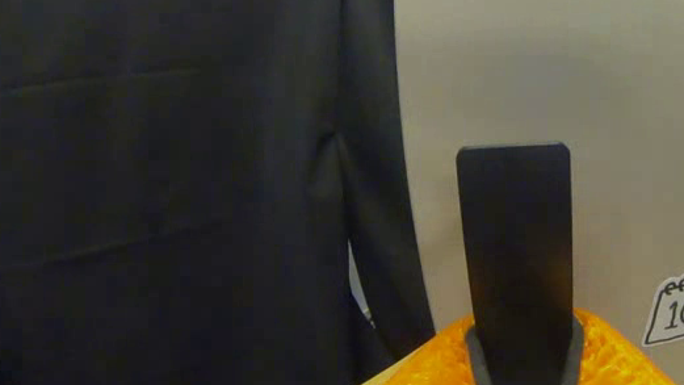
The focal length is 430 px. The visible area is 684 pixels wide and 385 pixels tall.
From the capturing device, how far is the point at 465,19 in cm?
11.6

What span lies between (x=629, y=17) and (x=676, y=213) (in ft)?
0.260

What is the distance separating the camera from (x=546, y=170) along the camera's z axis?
0.093 metres

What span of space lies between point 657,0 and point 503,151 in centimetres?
8.1

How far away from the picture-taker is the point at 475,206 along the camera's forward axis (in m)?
0.101

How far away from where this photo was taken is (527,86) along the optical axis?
0.114 m

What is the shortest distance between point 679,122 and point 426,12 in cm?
9.4

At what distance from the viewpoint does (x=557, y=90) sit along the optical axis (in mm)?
111

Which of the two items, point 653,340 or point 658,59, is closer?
point 658,59

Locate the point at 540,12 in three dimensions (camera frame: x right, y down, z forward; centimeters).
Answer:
(5.7, -6.3, 10.6)

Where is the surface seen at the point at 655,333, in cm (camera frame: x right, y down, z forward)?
(11.4, 7.0, 12.4)

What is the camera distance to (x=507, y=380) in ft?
0.348

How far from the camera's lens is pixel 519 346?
0.341 ft

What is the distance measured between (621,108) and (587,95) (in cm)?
1.3

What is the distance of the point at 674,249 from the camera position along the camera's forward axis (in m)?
0.111

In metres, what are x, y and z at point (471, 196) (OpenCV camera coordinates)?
(0.032, 0.001, 0.101)

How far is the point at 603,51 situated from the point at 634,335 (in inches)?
4.92

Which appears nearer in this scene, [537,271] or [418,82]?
[537,271]

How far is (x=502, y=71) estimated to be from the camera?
0.116 meters

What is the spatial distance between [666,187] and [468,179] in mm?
73
